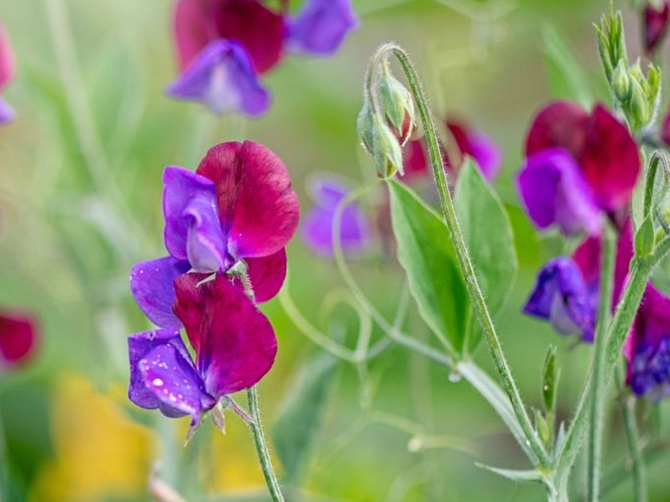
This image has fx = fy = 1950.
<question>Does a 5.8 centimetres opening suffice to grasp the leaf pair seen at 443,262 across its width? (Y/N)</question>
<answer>Y.</answer>
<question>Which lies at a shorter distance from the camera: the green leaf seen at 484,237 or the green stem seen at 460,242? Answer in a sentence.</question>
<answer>Of the green leaf seen at 484,237 and the green stem seen at 460,242, nearest the camera position is the green stem.</answer>
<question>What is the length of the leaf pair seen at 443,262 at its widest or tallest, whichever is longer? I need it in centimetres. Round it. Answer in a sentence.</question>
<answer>At its longest, the leaf pair seen at 443,262 measures roughly 5 centimetres.</answer>
